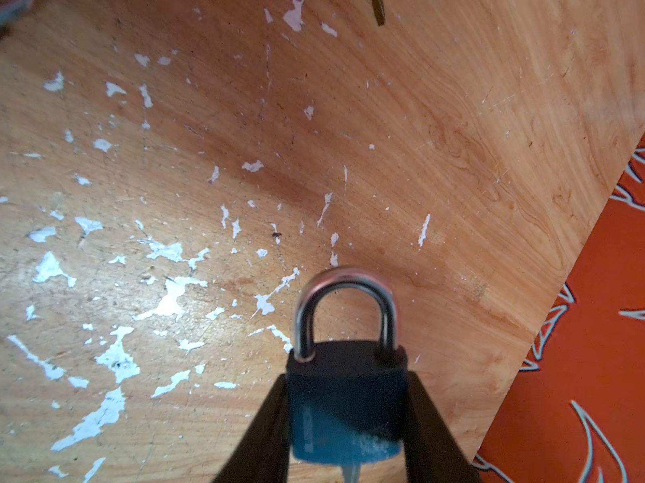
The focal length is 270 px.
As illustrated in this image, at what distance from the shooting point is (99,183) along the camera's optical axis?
0.13 m

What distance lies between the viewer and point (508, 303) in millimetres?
354

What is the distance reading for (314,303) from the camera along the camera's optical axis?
0.08 meters

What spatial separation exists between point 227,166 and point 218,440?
181mm

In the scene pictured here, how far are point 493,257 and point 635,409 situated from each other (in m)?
0.36

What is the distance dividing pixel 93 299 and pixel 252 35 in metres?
0.15

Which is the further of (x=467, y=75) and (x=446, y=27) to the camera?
(x=467, y=75)

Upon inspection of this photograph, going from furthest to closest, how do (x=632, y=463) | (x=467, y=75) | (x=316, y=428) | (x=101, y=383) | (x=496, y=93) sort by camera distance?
(x=632, y=463) → (x=496, y=93) → (x=467, y=75) → (x=101, y=383) → (x=316, y=428)

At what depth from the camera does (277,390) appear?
0.277 ft

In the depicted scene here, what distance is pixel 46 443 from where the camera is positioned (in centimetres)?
15.7

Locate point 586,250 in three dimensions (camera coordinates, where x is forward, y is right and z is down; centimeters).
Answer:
(47.7, 50.5, 1.7)

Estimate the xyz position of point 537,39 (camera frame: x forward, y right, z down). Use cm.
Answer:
(22.7, 19.8, -17.4)

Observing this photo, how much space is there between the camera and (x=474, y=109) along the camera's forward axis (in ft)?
0.72

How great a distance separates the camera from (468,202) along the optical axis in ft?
0.82

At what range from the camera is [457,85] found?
7.99 inches

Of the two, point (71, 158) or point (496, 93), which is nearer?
point (71, 158)

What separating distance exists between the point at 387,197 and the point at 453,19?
12.7 cm

